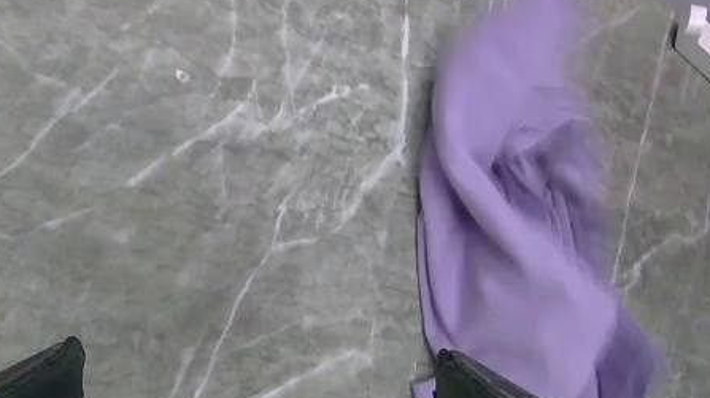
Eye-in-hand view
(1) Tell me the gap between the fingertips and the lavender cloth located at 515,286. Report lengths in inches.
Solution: 10.4 inches
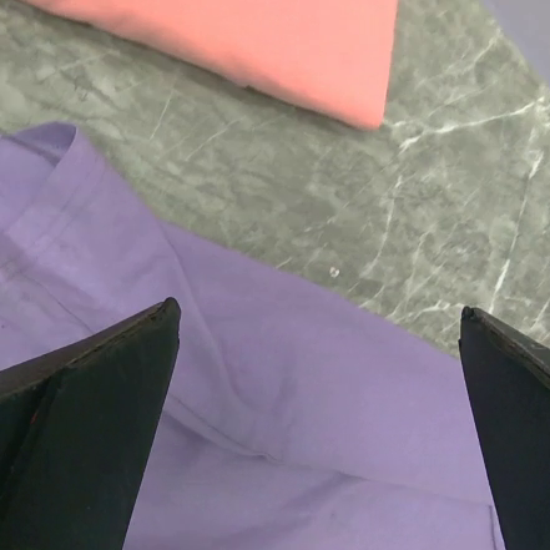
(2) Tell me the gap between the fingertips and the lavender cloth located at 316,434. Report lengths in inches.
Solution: 8.3 inches
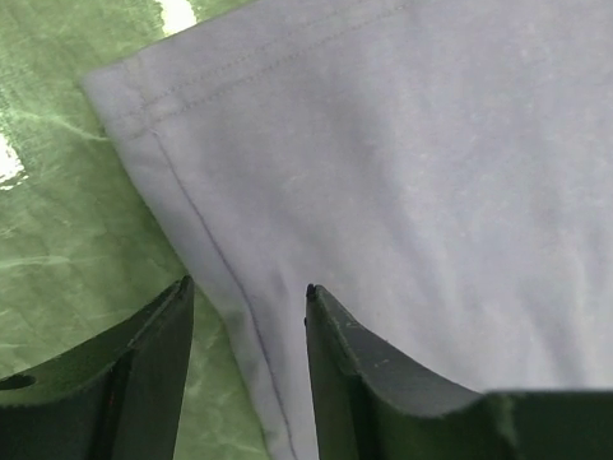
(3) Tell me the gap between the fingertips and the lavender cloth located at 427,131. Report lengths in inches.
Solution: 3.5 inches
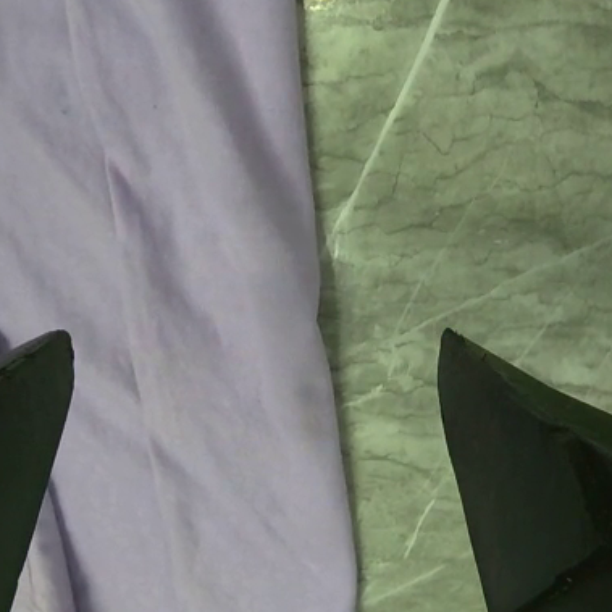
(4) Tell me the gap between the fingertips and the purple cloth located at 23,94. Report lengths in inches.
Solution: 5.5 inches
